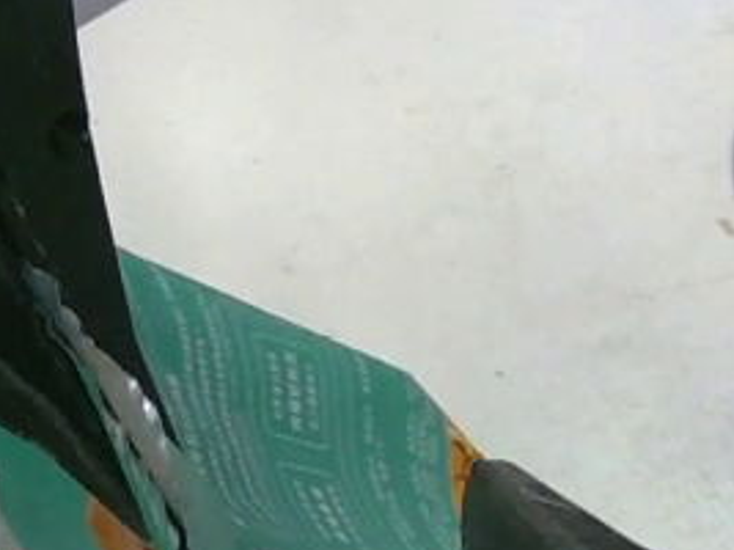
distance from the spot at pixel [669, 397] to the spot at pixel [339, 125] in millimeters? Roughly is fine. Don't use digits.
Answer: Two hundred sixty-one millimetres.
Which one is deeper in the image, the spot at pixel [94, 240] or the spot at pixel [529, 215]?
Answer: The spot at pixel [529, 215].
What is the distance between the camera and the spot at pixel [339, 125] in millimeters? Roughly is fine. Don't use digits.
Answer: Six hundred sixty-six millimetres.
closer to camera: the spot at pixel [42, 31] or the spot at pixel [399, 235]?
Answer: The spot at pixel [42, 31].
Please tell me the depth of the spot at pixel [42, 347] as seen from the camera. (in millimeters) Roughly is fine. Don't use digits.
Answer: One hundred seventy-five millimetres.
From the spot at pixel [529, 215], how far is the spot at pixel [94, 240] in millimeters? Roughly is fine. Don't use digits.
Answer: Four hundred thirty-eight millimetres.
